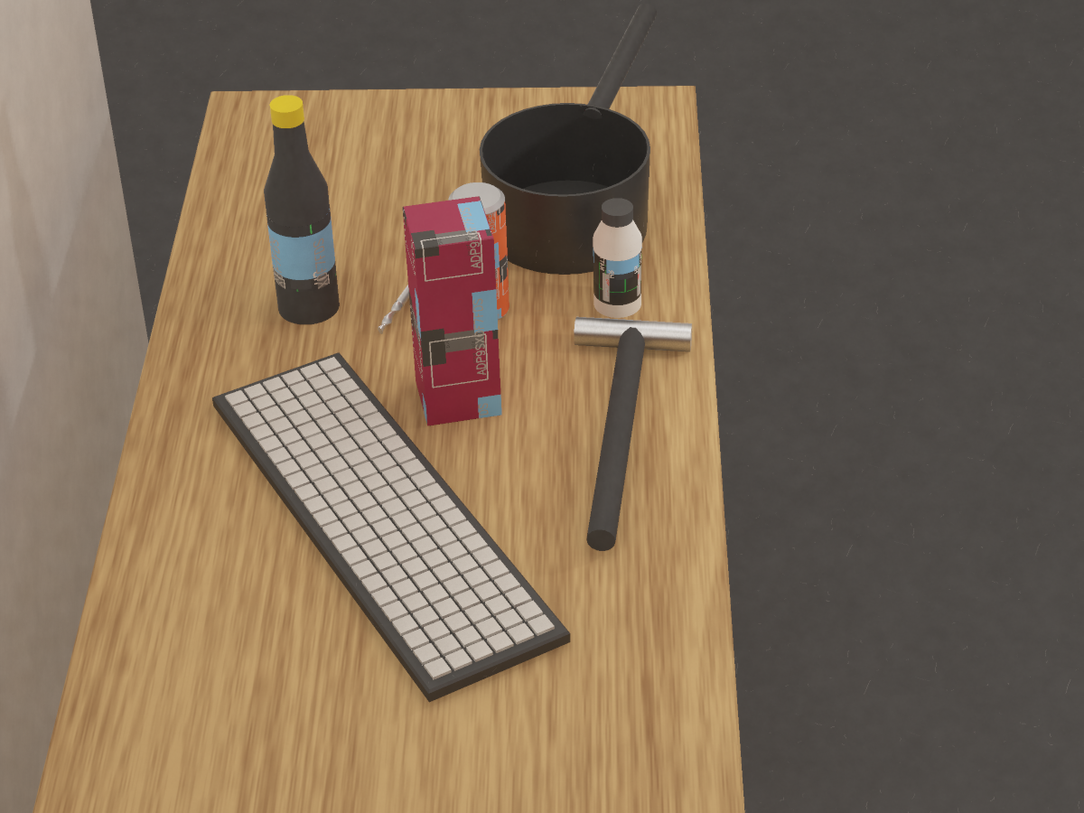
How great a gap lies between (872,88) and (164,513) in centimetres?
224.5

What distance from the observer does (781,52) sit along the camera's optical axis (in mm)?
4022

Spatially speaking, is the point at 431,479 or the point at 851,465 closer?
the point at 431,479

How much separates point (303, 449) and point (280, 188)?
0.255 meters

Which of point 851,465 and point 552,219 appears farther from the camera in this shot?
point 851,465

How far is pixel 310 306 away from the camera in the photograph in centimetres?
216.5

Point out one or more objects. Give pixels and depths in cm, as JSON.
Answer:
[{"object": "pot", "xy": [570, 165], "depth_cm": 234.3}, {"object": "keyboard", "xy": [390, 527], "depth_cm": 192.6}]

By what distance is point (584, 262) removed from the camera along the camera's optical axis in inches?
87.56

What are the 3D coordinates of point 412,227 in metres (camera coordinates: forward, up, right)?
(1.954, 0.156, -0.113)

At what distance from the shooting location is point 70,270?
235.7 centimetres

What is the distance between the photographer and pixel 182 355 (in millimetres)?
2146

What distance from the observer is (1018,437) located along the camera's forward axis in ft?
10.465

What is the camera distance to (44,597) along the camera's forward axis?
7.351 ft

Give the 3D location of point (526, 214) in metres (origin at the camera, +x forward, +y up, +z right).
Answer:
(2.195, 0.187, -0.015)

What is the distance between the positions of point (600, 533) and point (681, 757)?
24.2 centimetres

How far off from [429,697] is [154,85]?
7.937 ft

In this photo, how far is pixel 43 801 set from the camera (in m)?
1.720

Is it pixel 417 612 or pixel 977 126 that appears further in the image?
pixel 977 126
